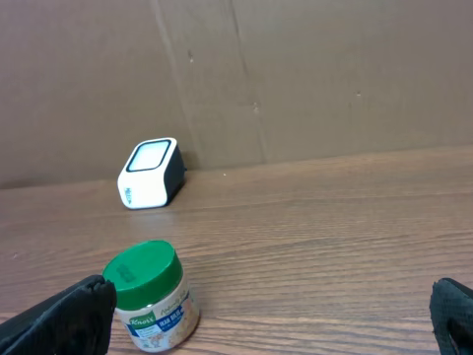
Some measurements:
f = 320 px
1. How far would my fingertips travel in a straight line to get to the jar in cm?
about 21.5 cm
